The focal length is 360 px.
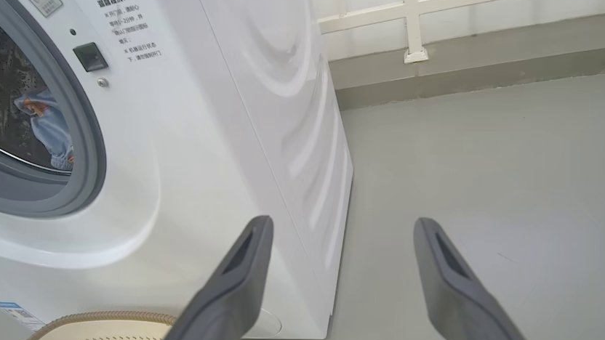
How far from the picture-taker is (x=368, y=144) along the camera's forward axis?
2.975 feet

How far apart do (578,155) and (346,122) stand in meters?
0.57

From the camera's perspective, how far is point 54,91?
342mm

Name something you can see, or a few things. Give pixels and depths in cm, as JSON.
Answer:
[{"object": "low kerb", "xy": [521, 45], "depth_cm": 93.8}]

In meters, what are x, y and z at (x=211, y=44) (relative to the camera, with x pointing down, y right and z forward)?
(-0.106, -0.077, 0.308)

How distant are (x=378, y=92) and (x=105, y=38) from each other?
2.713 ft

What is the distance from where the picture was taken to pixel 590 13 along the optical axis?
95.1cm

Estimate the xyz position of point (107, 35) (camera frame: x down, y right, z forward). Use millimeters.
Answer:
(-102, -146, 277)

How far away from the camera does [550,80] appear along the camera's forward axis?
2.891ft

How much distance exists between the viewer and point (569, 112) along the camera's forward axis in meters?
0.76

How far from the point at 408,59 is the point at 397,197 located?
0.50 meters

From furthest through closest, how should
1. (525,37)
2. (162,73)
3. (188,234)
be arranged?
1. (525,37)
2. (188,234)
3. (162,73)

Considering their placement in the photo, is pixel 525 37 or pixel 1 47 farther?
pixel 525 37

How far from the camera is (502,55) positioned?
3.021 feet

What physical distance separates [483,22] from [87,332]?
47.75 inches

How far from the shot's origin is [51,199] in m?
0.45

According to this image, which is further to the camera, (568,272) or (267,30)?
(568,272)

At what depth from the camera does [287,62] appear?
47.3 cm
